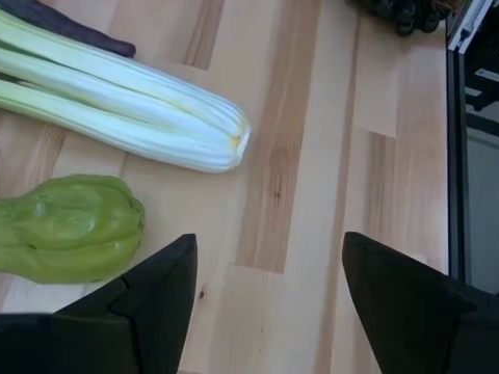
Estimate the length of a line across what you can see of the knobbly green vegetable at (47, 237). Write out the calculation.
Real span ~ 5.7 cm
Endpoints: (47, 181), (47, 284)
Span in pixels = 284 - 181 = 103 px
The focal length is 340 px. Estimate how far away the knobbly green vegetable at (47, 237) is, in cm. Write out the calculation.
Distance from the camera = focal length * real span / span in pixels = 340 * 5.7 / 103 = 18.8 cm
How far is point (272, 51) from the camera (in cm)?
30.4
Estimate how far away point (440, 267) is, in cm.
28.0
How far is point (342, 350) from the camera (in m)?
0.245
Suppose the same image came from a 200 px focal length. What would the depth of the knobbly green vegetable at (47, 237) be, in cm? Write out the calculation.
Distance from the camera = focal length * real span / span in pixels = 200 * 5.7 / 103 = 11.1 cm
